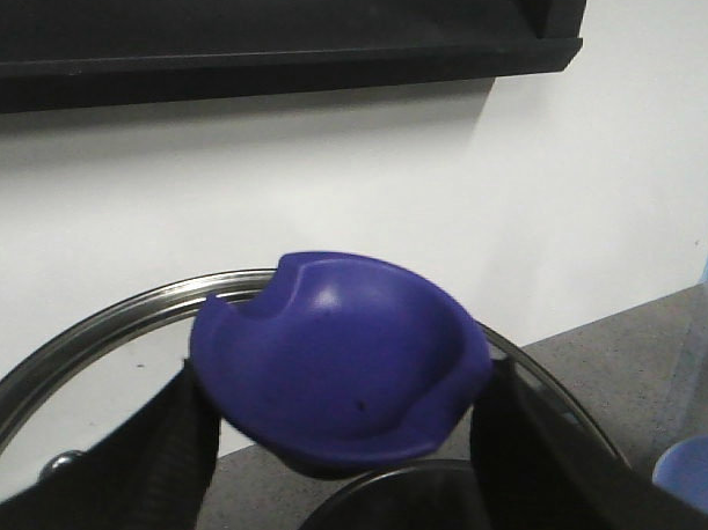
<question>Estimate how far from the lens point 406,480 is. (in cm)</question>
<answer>28.9 cm or so.</answer>
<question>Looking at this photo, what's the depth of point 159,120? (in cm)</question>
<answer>34.0 cm.</answer>
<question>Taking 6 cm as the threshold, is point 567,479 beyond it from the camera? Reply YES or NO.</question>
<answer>YES</answer>
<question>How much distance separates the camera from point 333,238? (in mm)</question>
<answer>440 mm or so.</answer>
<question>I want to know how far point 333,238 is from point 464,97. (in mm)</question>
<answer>Straight line: 151 mm.</answer>
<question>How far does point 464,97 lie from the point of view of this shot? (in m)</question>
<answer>Estimated at 0.444 m.</answer>
